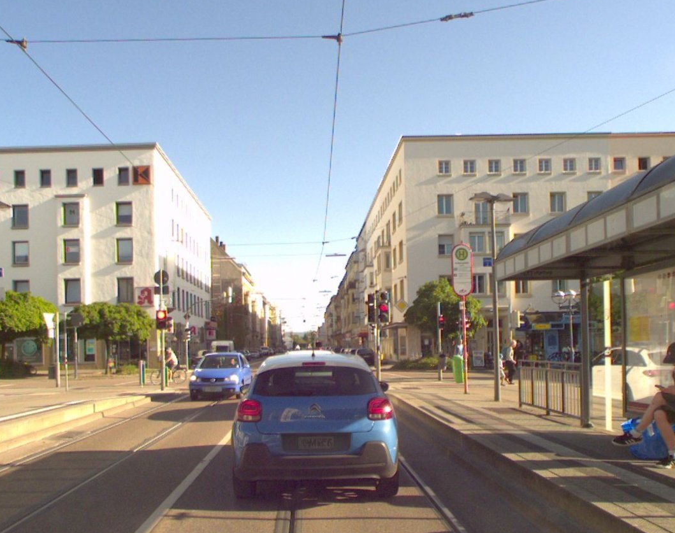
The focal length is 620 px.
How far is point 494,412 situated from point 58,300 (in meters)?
44.6

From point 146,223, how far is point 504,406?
42.0 meters

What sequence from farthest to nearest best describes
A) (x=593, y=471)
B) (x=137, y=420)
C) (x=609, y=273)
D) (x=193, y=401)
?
(x=193, y=401), (x=137, y=420), (x=609, y=273), (x=593, y=471)

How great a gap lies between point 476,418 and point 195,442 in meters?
4.57

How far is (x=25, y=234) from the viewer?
48.8 metres

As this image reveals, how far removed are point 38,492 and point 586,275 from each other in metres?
8.02

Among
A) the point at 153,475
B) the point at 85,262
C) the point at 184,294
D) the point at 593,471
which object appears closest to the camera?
the point at 593,471

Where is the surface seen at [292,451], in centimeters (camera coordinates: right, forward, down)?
(-44, 574, 176)

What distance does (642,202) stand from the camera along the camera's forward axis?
550 centimetres

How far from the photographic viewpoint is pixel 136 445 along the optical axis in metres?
9.70

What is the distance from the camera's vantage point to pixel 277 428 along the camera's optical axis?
19.0 ft

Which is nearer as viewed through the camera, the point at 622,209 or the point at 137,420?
the point at 622,209

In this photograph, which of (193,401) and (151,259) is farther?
(151,259)

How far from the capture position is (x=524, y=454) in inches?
255

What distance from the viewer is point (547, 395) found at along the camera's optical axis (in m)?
10.9

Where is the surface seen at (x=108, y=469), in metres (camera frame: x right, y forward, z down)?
(-3.00, 7.64, 2.62)

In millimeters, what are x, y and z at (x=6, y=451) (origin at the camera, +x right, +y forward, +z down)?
(-5192, 9073, 2850)

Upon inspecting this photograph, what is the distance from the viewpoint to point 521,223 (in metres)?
50.9

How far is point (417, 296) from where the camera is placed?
49658 millimetres

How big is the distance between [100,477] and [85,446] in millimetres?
2711

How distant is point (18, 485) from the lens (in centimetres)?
676

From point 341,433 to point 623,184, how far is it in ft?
11.7

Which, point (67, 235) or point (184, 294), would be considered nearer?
point (67, 235)
